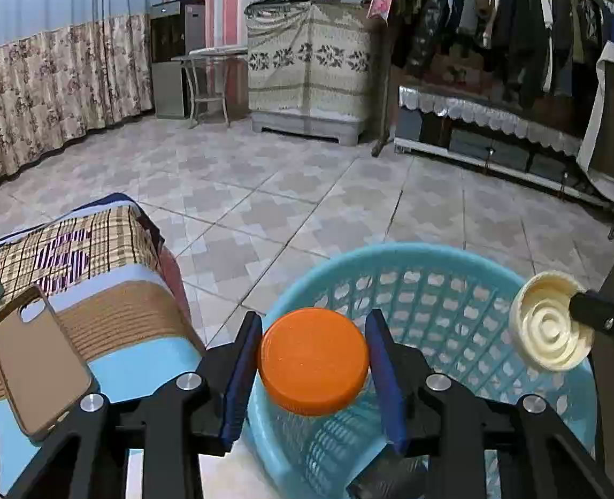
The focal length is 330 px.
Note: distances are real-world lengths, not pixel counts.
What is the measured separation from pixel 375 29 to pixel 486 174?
3.531ft

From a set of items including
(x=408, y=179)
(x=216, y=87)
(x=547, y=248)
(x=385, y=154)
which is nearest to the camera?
(x=547, y=248)

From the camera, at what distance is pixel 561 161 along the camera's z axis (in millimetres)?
1493

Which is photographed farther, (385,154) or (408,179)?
(385,154)

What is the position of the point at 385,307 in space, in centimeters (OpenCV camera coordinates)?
(7.5, 5.5, 30.7)

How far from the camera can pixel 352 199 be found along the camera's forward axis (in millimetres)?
1408

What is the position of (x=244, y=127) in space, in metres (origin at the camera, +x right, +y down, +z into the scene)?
(-0.449, -0.864, 2.213)

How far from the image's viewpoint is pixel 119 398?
6.97 inches

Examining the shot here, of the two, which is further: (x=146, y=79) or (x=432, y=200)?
(x=146, y=79)

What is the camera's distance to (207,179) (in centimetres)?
153.0

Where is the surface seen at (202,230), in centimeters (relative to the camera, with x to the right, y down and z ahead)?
(-38.8, -7.0, 118.6)

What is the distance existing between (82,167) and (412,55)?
6.676ft

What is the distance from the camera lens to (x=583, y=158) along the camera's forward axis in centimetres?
128.5

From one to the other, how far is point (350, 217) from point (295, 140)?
920 millimetres

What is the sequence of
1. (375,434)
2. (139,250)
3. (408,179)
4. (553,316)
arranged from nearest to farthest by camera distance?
(553,316), (139,250), (375,434), (408,179)

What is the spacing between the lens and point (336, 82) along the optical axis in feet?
5.676

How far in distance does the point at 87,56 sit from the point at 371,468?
9.533ft

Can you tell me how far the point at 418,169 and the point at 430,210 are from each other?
444mm

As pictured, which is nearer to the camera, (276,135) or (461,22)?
(461,22)

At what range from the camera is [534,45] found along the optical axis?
1.120 metres

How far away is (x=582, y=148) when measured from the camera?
1.280 meters

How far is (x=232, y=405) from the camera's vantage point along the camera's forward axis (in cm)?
7.3

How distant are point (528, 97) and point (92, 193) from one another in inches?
90.53
